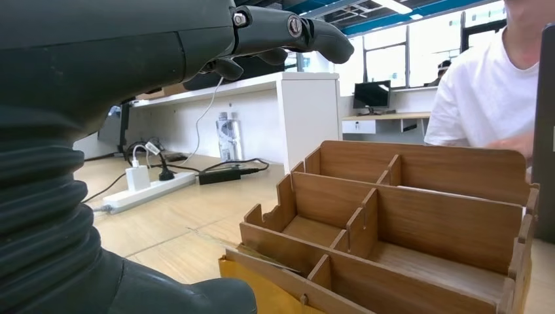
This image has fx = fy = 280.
[INFO] the spot at (237, 266) or the spot at (334, 301) in front: the spot at (334, 301)
[INFO] the spot at (361, 265) camera depth: 185 mm
[INFO] the spot at (491, 242) distance from viewpoint: 202 mm
